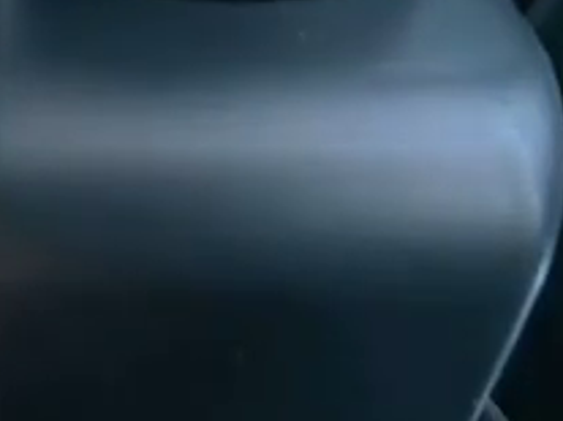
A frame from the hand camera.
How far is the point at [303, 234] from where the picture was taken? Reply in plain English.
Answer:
It's 5.4 cm away.
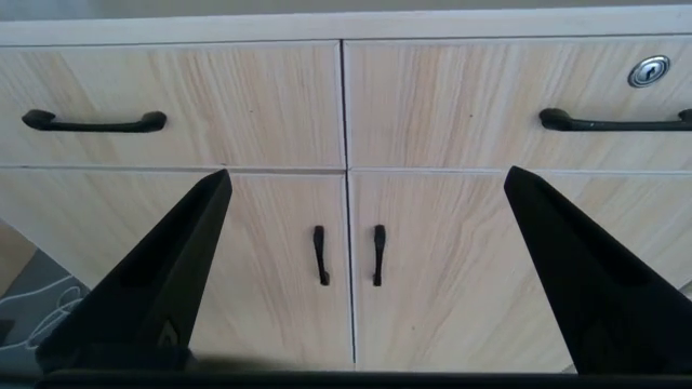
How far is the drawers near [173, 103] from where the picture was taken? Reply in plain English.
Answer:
It's 31.7 cm away.
